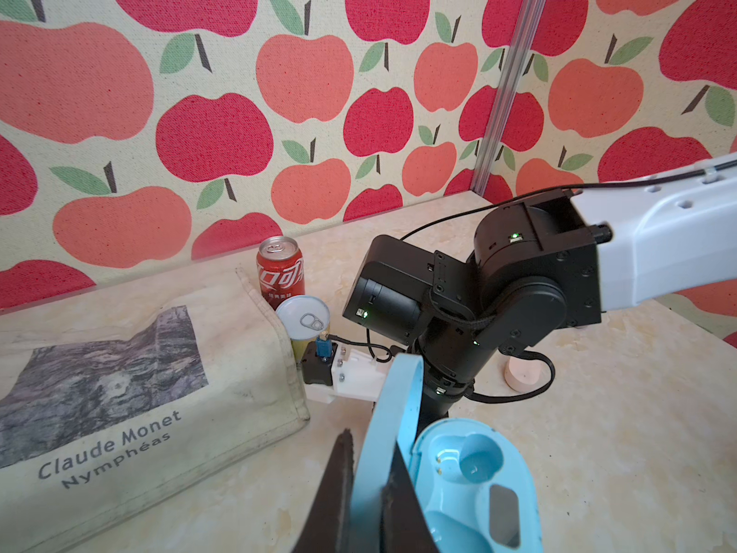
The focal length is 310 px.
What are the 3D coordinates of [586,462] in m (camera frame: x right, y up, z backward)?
(0.258, -0.206, -0.372)

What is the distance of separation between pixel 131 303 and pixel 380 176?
554 millimetres

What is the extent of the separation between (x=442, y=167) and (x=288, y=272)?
0.603 meters

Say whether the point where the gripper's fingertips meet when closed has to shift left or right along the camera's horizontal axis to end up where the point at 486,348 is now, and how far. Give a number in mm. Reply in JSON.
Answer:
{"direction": "right", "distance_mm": 81}

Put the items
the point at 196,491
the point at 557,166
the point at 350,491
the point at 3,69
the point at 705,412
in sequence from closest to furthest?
the point at 350,491 < the point at 196,491 < the point at 3,69 < the point at 705,412 < the point at 557,166

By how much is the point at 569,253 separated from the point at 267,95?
540 millimetres

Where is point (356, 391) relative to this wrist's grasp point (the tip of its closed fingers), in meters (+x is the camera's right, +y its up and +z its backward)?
(-0.010, -0.047, -0.182)

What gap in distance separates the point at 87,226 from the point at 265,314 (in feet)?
1.128

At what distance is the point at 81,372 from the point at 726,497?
2.315 feet

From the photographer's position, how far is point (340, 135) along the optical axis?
2.112 feet

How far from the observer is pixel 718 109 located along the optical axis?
52.0 cm

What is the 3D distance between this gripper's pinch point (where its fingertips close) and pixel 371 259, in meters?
0.140

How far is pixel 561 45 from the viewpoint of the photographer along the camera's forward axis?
685 millimetres

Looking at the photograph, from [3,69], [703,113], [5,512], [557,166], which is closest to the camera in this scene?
[5,512]

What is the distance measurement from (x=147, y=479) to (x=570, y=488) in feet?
1.441

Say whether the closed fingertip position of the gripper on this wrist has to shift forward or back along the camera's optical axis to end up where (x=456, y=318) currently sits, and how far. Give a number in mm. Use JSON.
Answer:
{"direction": "forward", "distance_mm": 115}

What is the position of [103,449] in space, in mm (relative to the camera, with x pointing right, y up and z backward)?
(-232, -142, -270)

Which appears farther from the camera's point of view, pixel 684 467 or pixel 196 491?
pixel 684 467

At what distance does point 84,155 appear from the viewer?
43.8cm

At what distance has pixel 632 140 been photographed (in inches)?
24.61

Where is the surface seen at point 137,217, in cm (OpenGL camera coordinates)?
(-38.8, 9.4, -51.4)

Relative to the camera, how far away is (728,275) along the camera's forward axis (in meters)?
0.162

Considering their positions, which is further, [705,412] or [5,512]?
[705,412]

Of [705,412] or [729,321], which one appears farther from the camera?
[729,321]

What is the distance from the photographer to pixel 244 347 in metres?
0.350

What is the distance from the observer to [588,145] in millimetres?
691

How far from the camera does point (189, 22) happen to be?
1.407 feet
